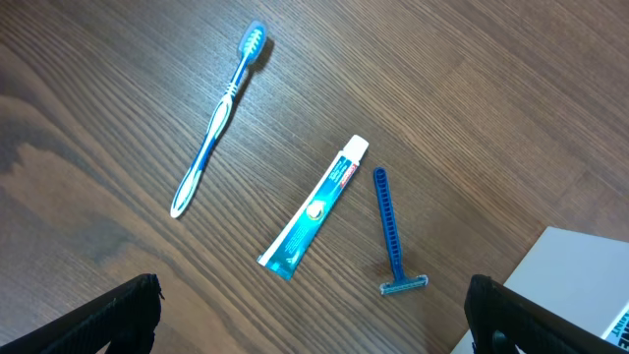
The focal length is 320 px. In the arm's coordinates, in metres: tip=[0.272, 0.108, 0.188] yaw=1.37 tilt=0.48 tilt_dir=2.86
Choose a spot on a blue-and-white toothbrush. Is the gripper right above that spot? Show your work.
Blue-and-white toothbrush: pixel (254, 38)
Going straight down, the gripper lands at: (305, 220)
Offset right in the picture ≈ -0.045 m
Offset up in the picture ≈ 0.156 m
Picture right, in the arm's axes = (cos(yaw), sin(yaw)) = (cos(1.37), sin(1.37)) = (0.199, 0.980)
Picture up, in the arm's axes = (-sin(yaw), cos(yaw)) = (-0.980, 0.199)
Move = offset right × picture right + offset up × picture up = -0.045 × (0.199, 0.980) + 0.156 × (-0.980, 0.199) = (-0.162, -0.013) m
Goal = tip + move = (0.272, 0.108) + (-0.162, -0.013) = (0.110, 0.095) m
Length of the move = √((-0.162)² + (-0.013)²) = 0.163 m
Lined up (within 0.02 m)? 0.163 ≥ 0.02, so no
